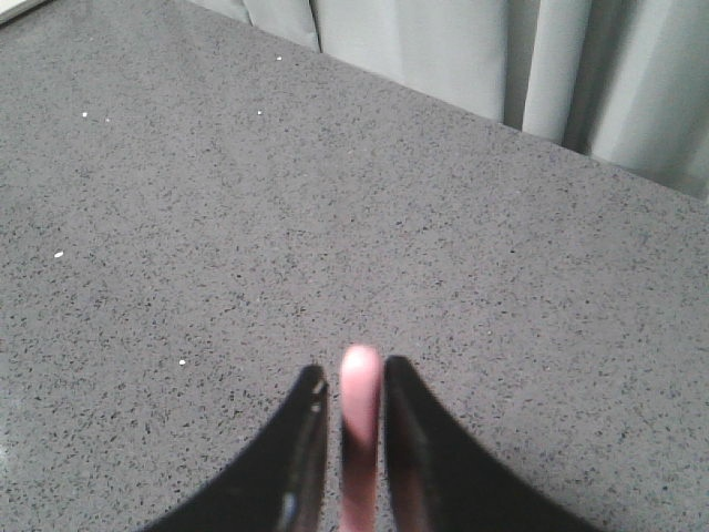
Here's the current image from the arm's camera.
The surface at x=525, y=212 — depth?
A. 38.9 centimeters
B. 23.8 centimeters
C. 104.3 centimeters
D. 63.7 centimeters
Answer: A. 38.9 centimeters
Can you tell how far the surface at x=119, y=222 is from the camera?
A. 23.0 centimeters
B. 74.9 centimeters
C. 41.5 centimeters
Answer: C. 41.5 centimeters
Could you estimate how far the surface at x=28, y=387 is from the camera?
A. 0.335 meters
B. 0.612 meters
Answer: A. 0.335 meters
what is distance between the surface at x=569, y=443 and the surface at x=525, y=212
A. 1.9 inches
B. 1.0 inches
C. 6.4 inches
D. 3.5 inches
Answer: C. 6.4 inches
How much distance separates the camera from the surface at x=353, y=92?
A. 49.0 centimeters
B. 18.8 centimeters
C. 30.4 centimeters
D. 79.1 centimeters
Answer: A. 49.0 centimeters
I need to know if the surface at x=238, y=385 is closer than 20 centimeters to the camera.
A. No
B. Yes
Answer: A. No
